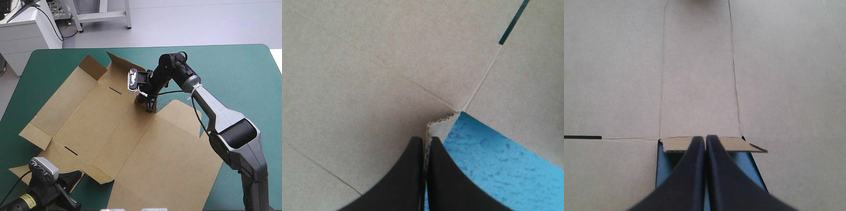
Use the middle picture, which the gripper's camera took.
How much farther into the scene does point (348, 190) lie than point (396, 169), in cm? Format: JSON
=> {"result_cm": 10.5}
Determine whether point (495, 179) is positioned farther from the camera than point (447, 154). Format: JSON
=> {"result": true}
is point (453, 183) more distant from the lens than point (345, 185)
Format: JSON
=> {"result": false}
